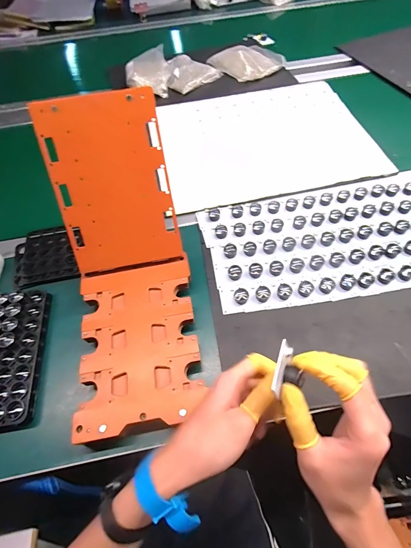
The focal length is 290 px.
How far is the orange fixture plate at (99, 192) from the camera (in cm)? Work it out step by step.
Opposite edges: (88, 93), (121, 269)
Physical size ≈ 26.0 cm
Apparent size = √((121 − 88)² + (269 − 93)²) = 179 px
Depth = focal length × physical size ÷ apparent size = 290 × 26.0 ÷ 179 = 42.1 cm
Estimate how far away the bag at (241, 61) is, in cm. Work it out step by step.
Opposite edges: (207, 63), (285, 63)
Physical size ≈ 22.4 cm
Apparent size = 285 − 207 = 78 px
Depth = focal length × physical size ÷ apparent size = 290 × 22.4 ÷ 78 = 83.3 cm
